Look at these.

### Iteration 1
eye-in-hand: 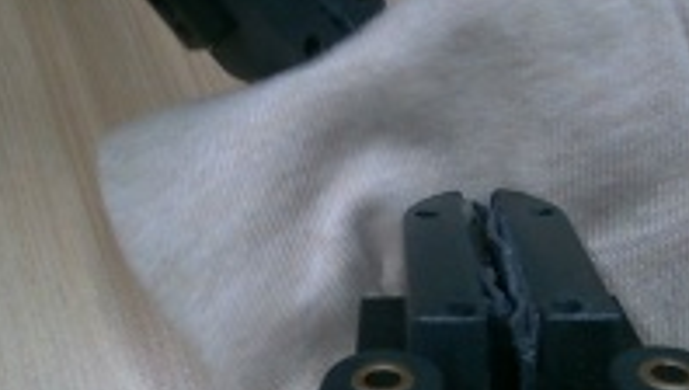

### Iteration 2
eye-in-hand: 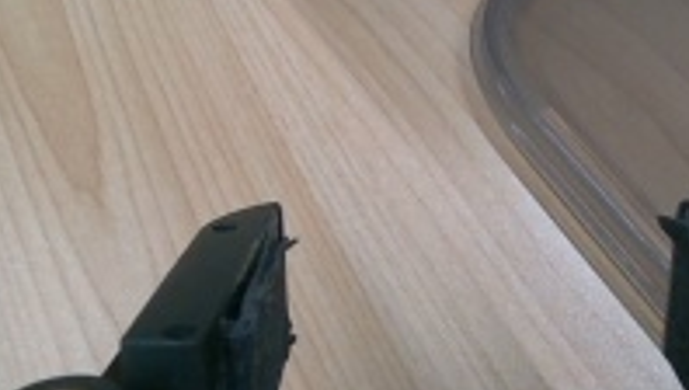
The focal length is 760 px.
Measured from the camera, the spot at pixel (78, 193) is 15.8cm away.
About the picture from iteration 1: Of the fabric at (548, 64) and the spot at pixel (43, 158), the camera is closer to the fabric at (548, 64).
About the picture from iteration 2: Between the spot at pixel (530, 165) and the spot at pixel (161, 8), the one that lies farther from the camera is the spot at pixel (161, 8).
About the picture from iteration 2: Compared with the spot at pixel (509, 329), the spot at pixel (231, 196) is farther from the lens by 2.1cm.
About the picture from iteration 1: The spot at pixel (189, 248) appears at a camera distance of 8.8cm.
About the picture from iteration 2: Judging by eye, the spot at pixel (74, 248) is 15.1cm from the camera.
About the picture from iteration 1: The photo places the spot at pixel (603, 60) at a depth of 8.7cm.
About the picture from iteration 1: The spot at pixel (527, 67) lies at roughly 8.8cm from the camera.
